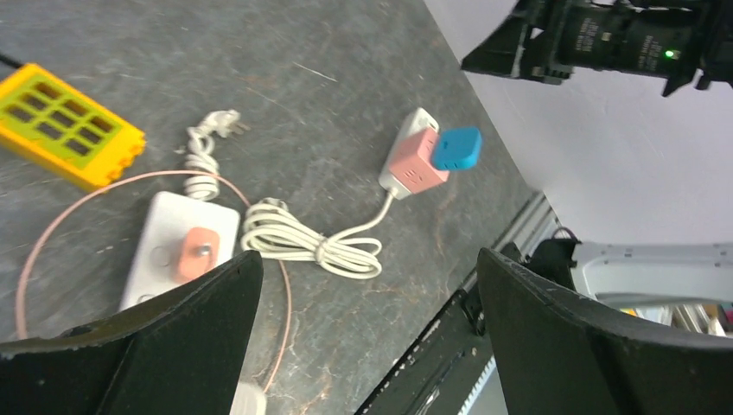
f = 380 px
[request] To shift the view from the blue plug toward the white power strip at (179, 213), should the camera pan right or left?
A. right B. left
[reply] B
[request] Sliding the camera sideways to centre the white power strip, which way should it move, left or right?
A. left B. right
[reply] A
[request] If the gripper closed right now aiming at the blue plug, on which side of the gripper, from the camera's view, would the blue plug be left behind, right or left?
A. left B. right
[reply] B
